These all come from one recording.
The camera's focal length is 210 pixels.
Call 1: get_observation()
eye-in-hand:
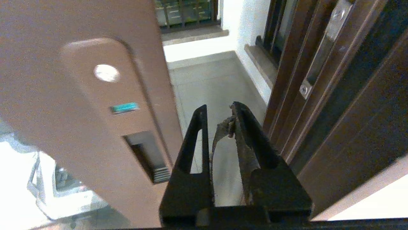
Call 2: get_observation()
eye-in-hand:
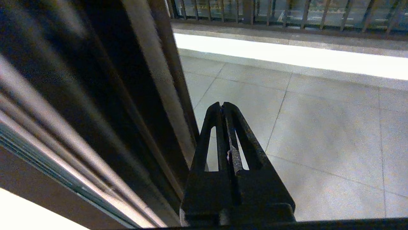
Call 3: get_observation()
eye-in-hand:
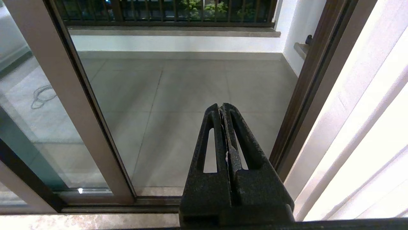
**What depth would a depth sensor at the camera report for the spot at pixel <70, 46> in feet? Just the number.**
1.7

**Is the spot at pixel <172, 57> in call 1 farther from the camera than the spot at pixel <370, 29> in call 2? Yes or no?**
yes

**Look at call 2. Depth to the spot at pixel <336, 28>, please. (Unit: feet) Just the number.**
4.6

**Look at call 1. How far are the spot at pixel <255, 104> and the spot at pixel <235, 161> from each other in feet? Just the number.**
1.5

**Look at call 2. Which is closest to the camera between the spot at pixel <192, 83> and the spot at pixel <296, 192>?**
spot at pixel <296, 192>

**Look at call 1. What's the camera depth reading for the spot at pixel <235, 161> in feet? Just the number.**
4.0

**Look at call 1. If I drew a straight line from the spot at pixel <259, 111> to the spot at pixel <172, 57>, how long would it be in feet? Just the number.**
2.9

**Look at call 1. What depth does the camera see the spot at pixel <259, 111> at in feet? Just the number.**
4.7

